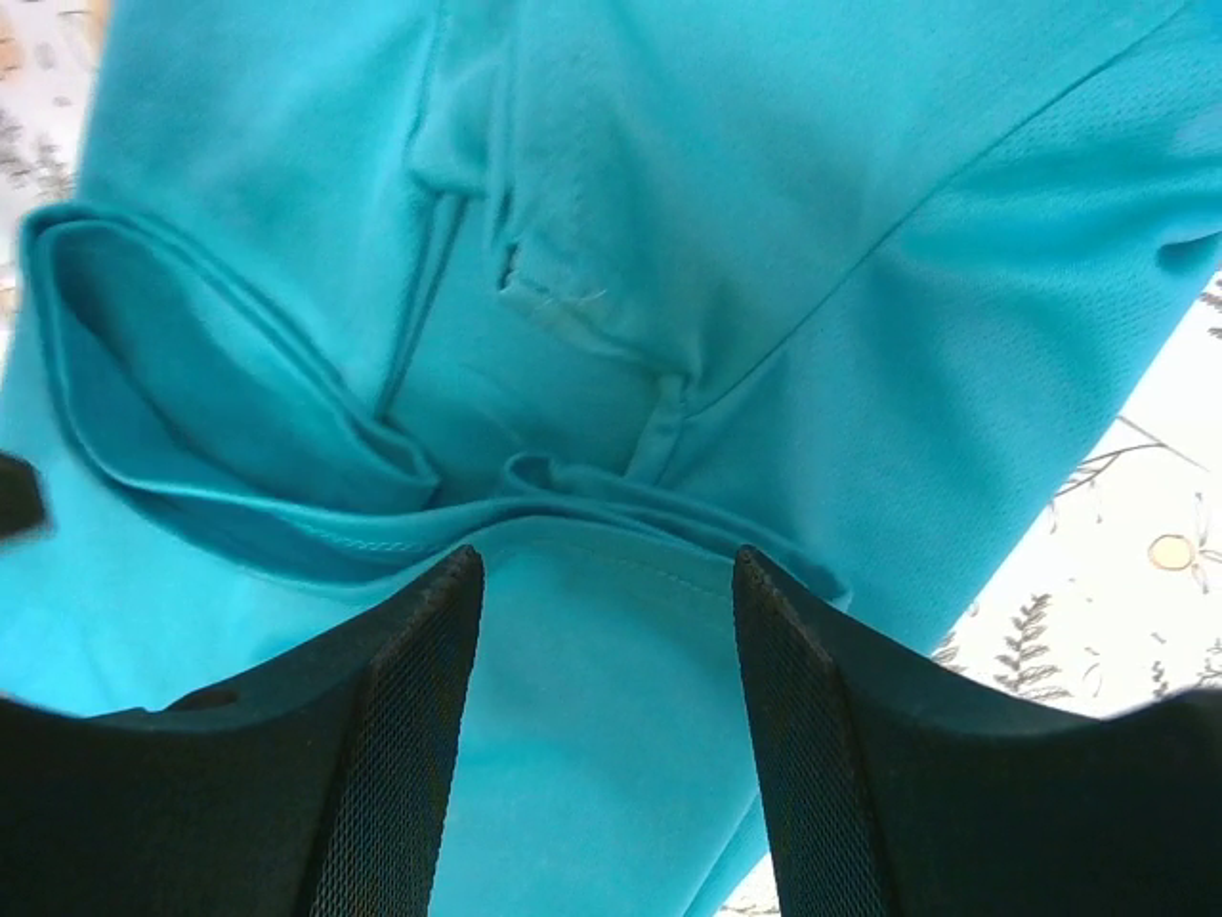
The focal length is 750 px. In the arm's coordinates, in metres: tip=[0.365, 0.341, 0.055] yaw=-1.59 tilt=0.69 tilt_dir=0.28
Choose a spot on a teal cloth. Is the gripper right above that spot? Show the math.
Teal cloth: at (608, 295)
Going straight down, the gripper lands at: (623, 538)
Offset right in the picture ≈ -0.002 m
Offset up in the picture ≈ 0.052 m
Picture right, in the arm's axes = (cos(yaw), sin(yaw)) = (cos(-1.59), sin(-1.59)) = (-0.019, -1.000)
Picture up, in the arm's axes = (-sin(yaw), cos(yaw)) = (1.000, -0.019)
Move = offset right × picture right + offset up × picture up = -0.002 × (-0.019, -1.000) + 0.052 × (1.000, -0.019) = (0.052, 0.001) m
New position = tip + move = (0.365, 0.341) + (0.052, 0.001) = (0.417, 0.342) m
Distance to move = √(0.052² + 0.001²) = 0.052 m
Lined up (within 0.02 m)? 0.052 ≥ 0.02, so no
